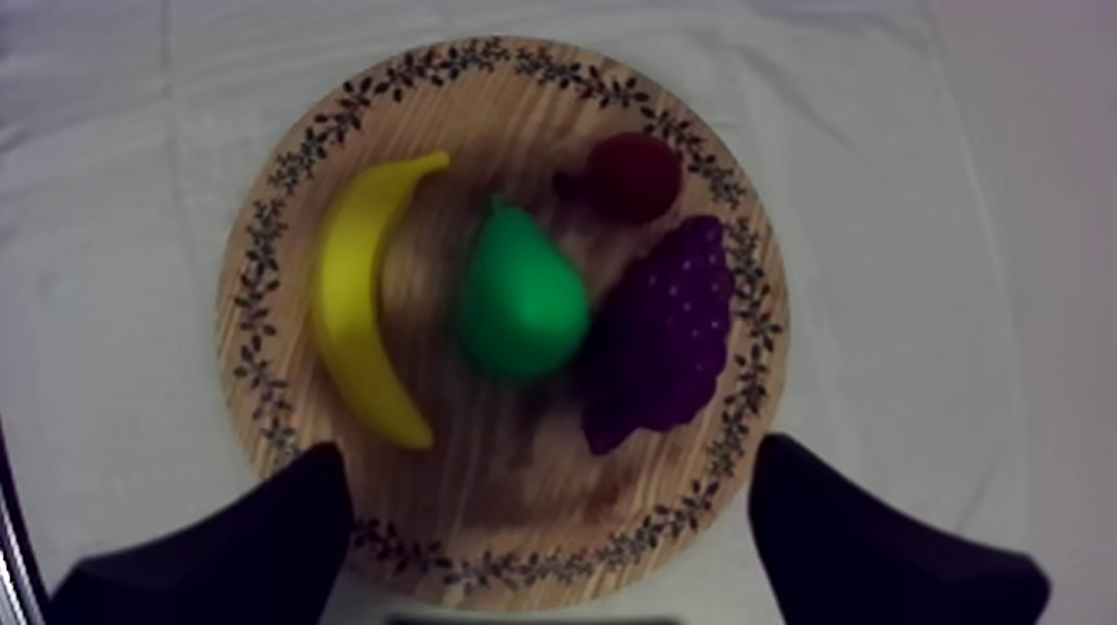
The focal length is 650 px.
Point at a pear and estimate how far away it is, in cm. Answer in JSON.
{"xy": [521, 319], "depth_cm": 27.4}
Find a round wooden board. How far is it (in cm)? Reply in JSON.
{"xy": [514, 524], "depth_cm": 31.4}
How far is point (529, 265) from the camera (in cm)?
27.7
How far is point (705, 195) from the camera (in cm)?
34.1
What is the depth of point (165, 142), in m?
0.289
